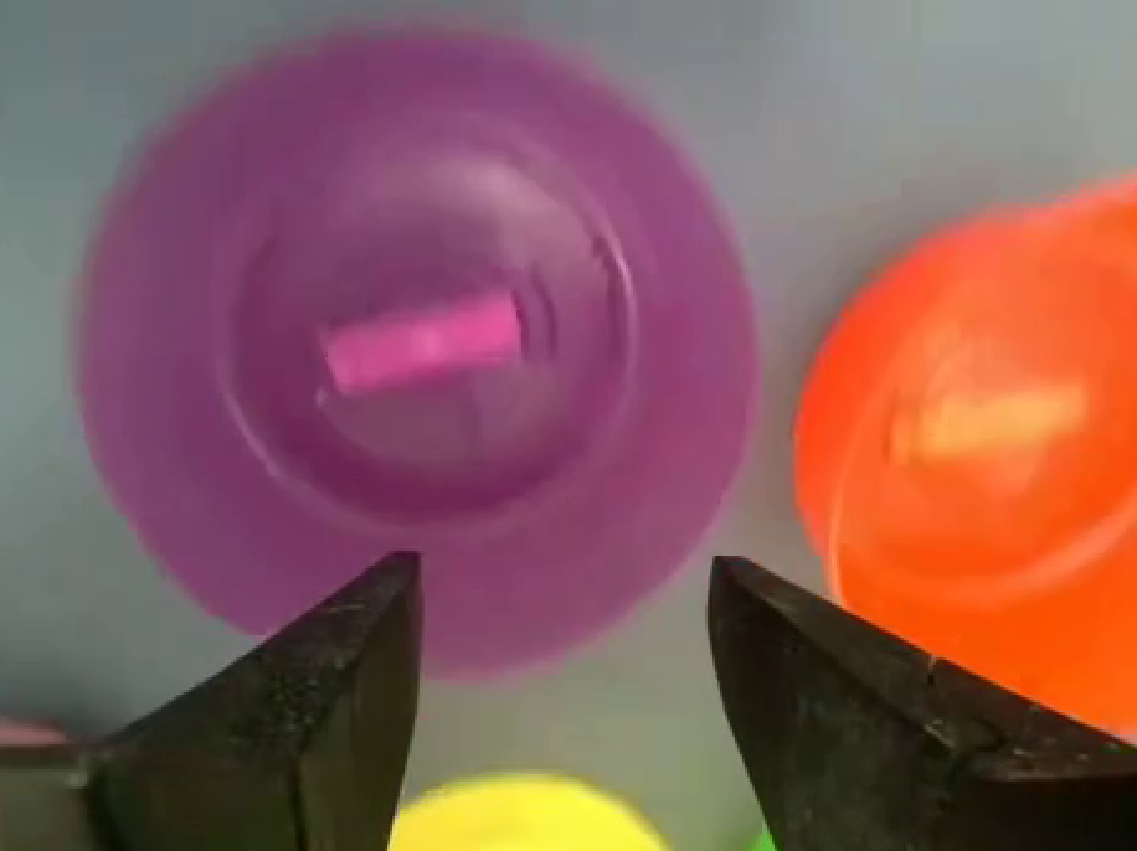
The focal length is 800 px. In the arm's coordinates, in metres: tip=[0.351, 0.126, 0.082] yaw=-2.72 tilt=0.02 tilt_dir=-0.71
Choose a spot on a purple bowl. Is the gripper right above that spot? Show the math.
Purple bowl: at (418, 343)
Going straight down, the gripper lands at: (536, 406)
Gap right in the picture ~ -0.027 m
Gap up in the picture ~ 0.015 m
Picture right, in the arm's axes = (cos(yaw), sin(yaw)) = (cos(-2.72), sin(-2.72)) = (-0.912, -0.409)
Picture up, in the arm's axes = (-sin(yaw), cos(yaw)) = (0.409, -0.912)
Move = gap right * picture right + gap up * picture up = -0.027 * (-0.912, -0.409) + 0.015 * (0.409, -0.912) = (0.031, -0.003) m
New position = tip + move = (0.351, 0.126) + (0.031, -0.003) = (0.382, 0.123) m
Length of the move = sqrt(0.031**2 + (-0.003)**2) = 0.031 m
Lined up (within 0.02 m)? 0.031 >= 0.02, so no
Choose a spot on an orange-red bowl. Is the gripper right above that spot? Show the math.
Orange-red bowl: at (1031, 460)
Going straight down, the gripper lands at: (536, 406)
Gap right in the picture ~ 0.126 m
Gap up in the picture ~ -0.016 m
Picture right, in the arm's axes = (cos(yaw), sin(yaw)) = (cos(-2.72), sin(-2.72)) = (-0.912, -0.409)
Picture up, in the arm's axes = (-sin(yaw), cos(yaw)) = (0.409, -0.912)
Move = gap right * picture right + gap up * picture up = 0.126 * (-0.912, -0.409) + (-0.016) * (0.409, -0.912) = (-0.121, -0.037) m
New position = tip + move = (0.351, 0.126) + (-0.121, -0.037) = (0.230, 0.089) m
Length of the move = sqrt((-0.121)**2 + (-0.037)**2) = 0.127 m
Lined up (within 0.02 m)? 0.127 >= 0.02, so no
